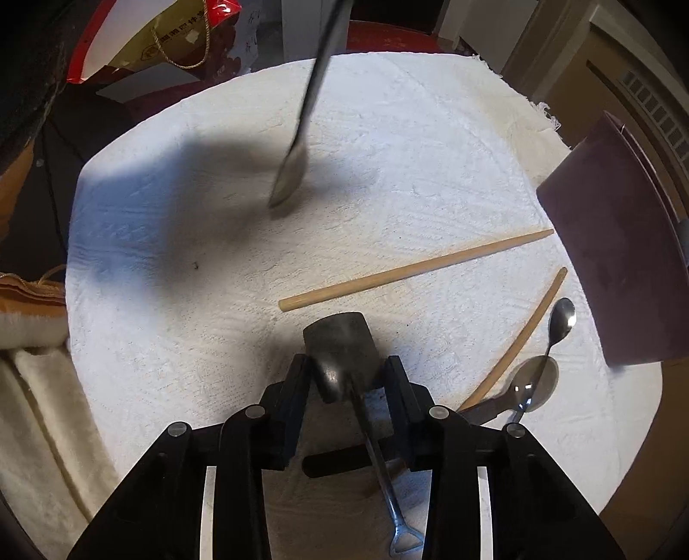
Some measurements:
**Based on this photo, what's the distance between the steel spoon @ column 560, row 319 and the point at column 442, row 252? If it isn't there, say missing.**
around 10.4cm

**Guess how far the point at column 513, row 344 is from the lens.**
around 13.7cm

